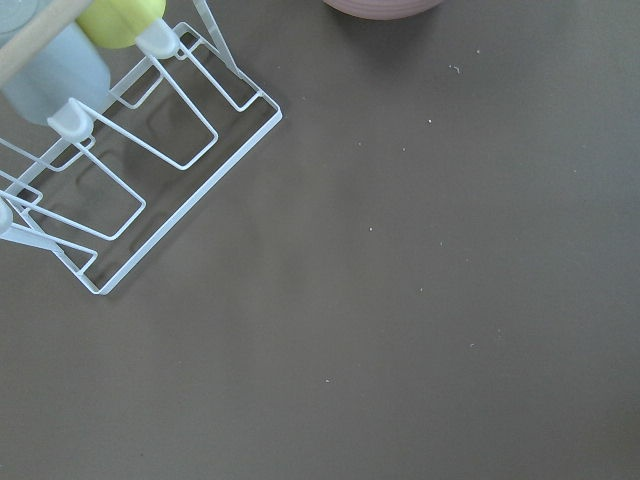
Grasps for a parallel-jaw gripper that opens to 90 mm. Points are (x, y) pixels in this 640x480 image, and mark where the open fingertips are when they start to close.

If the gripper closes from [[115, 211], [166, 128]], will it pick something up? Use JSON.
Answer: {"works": false, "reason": "misses"}

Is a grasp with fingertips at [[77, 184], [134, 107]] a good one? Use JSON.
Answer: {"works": true}

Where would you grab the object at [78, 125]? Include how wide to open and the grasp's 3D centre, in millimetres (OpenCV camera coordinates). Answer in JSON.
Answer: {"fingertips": [[45, 154], [141, 120]], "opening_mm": 63, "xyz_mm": [-140, -65, 287]}

